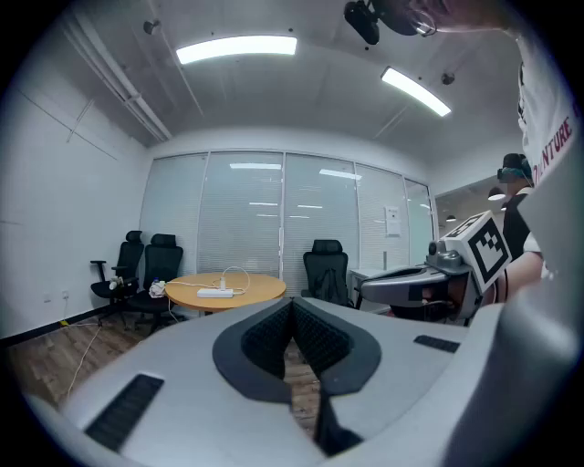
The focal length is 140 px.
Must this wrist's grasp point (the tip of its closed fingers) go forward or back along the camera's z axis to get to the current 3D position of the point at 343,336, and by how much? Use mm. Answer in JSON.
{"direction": "back", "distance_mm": 51}

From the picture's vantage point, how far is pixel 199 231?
1.550 m

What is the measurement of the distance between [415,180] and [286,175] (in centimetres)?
254.1

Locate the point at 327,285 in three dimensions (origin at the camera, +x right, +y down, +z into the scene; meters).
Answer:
(0.351, 0.536, 1.281)

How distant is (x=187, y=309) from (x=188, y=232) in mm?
1041

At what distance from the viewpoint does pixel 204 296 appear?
0.716 metres

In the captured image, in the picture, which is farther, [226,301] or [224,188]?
[224,188]

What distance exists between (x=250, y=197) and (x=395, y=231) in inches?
88.29

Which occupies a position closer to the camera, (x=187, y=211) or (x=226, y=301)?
(x=226, y=301)

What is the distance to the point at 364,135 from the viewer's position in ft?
6.511

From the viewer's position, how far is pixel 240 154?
1.699m

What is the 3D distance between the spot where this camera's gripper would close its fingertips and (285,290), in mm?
987

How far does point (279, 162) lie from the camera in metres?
1.753

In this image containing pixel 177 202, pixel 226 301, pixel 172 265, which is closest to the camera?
pixel 226 301

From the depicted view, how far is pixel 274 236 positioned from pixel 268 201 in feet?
1.488

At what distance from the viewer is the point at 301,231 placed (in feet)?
5.597

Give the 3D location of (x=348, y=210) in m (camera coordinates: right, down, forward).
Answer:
(0.784, -0.300, 1.815)

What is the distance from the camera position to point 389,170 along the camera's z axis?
6.489 feet

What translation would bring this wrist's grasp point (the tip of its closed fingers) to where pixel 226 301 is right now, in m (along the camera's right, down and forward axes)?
(-0.385, 0.354, 0.598)

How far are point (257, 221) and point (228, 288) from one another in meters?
0.915

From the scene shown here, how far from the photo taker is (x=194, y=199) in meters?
1.575

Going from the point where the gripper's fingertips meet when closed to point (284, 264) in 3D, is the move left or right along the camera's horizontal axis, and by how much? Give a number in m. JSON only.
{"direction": "left", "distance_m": 0.097}

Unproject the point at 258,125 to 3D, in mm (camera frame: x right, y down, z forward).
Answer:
(-502, -1631, 1768)

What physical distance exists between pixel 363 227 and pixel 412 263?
125.6 cm

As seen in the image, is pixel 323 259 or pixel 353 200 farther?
pixel 353 200

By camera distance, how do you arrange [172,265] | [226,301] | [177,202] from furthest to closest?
[177,202] > [172,265] > [226,301]

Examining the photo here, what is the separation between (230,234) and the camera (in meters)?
1.598
